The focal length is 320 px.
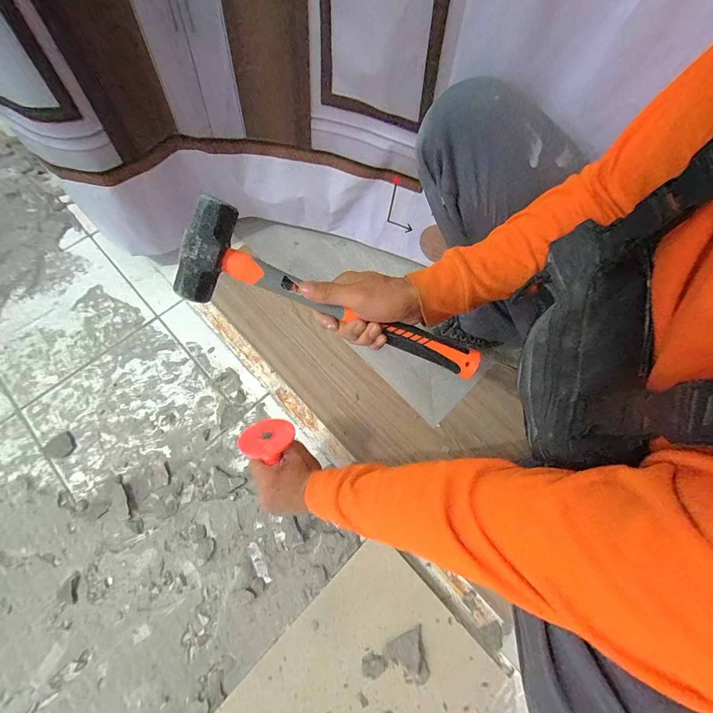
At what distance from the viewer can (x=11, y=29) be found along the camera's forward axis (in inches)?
14.21

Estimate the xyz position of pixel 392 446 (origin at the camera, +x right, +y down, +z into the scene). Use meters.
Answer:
(0.071, 0.174, 0.617)

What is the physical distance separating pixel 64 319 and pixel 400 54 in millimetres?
818

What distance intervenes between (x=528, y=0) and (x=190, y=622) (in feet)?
2.992

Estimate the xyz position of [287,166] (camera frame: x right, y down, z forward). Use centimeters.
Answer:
(-13.8, -37.7, 63.1)

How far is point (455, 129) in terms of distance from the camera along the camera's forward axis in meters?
0.355

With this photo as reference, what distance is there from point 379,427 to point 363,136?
0.528 meters

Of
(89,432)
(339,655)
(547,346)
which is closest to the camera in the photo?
(547,346)

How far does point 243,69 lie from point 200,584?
2.667 feet

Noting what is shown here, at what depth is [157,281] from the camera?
0.735m

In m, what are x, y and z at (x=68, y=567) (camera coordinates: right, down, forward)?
(-0.478, 0.350, 0.527)

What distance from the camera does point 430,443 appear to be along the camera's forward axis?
0.621 metres

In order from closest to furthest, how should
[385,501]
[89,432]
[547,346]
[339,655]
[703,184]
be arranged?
[703,184]
[547,346]
[385,501]
[339,655]
[89,432]

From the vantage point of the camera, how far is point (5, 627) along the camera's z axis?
496 mm

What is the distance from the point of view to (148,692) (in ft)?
1.558

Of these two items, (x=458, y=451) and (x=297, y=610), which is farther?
(x=458, y=451)

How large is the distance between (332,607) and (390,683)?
0.420ft

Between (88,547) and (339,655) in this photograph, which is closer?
(339,655)

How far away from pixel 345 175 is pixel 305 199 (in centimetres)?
10.9

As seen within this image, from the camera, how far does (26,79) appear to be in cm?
40.5

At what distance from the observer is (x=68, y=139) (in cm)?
47.8

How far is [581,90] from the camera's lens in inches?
14.09

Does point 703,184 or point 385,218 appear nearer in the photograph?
point 703,184
